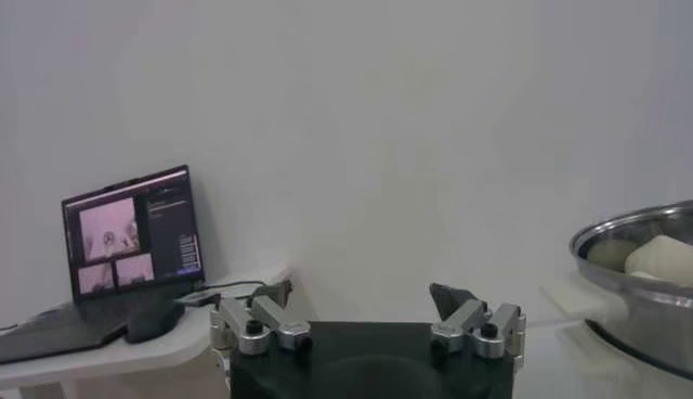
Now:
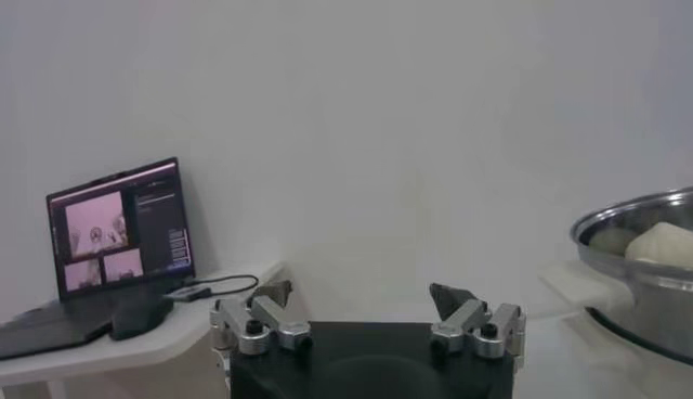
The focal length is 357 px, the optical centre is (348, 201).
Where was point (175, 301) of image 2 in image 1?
[186, 306]
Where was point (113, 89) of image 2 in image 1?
[126, 98]
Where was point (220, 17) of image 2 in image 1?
[231, 29]
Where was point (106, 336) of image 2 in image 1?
[121, 339]
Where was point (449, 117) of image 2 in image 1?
[454, 128]
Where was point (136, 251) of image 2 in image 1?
[148, 255]
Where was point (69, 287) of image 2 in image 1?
[83, 290]
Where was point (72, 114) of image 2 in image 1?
[86, 122]
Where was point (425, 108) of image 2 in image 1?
[430, 119]
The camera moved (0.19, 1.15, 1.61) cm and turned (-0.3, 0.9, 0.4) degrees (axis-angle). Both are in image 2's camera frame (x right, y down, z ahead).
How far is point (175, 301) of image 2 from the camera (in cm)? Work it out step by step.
Match in image 1: (186, 306)
Lens distortion: small
With the camera's turn undone = (186, 306) rotated by (0.3, -0.9, -0.4) degrees = (180, 306)
Shift in x = 180 - 175 = 5 px, too small to triangulate
Depth ≈ 59.7 cm
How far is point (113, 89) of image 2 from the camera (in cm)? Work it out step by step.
Match in image 1: (126, 98)
Lens distortion: small
With the camera's turn undone = (126, 98) rotated by (0.3, -0.9, -0.4) degrees = (117, 97)
Shift in y = 97 - 89 = 8 px, too small to triangulate
Depth ≈ 81.8 cm
